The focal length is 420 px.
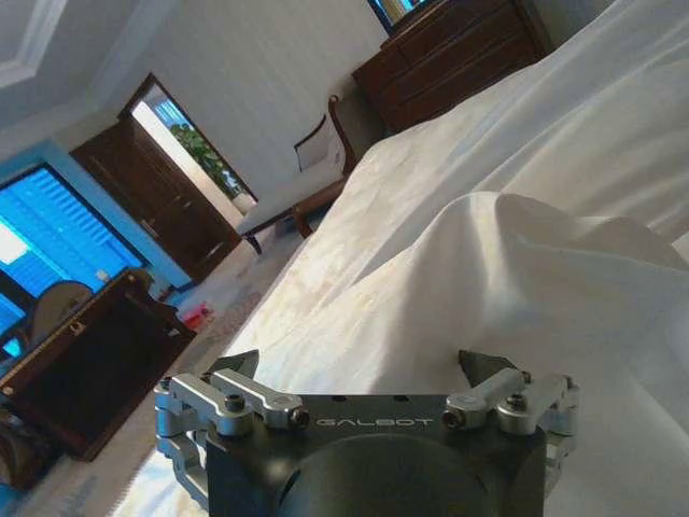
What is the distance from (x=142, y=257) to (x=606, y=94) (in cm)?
528.4

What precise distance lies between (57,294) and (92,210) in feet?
5.290

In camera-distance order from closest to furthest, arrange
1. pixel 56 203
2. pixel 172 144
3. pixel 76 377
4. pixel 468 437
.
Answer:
pixel 468 437, pixel 76 377, pixel 56 203, pixel 172 144

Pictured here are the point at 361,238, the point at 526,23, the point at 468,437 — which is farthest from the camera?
the point at 526,23

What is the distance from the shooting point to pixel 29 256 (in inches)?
164.98

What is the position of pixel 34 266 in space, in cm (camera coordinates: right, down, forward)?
(-303.5, 4.9, 416.6)

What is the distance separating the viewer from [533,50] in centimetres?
253.4

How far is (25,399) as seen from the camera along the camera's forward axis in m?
2.848

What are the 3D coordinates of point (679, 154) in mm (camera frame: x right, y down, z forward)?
(278, -88, 341)

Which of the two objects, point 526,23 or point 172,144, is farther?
point 172,144

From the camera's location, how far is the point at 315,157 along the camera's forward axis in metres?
4.097

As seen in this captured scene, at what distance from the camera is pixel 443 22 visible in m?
2.618

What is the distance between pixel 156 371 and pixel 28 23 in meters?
2.815

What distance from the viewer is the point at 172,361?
347.9 cm

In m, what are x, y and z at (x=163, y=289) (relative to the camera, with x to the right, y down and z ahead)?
(-2.160, 0.339, 5.154)

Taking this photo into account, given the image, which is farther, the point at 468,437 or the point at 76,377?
the point at 76,377

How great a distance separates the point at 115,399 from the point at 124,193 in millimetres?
2472

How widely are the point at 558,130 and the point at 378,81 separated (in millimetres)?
2836

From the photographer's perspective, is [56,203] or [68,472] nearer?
[68,472]

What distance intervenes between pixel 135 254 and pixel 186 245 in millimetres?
591

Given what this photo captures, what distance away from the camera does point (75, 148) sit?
4502mm

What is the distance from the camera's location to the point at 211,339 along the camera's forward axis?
10.680 feet

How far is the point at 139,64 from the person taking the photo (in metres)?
4.305
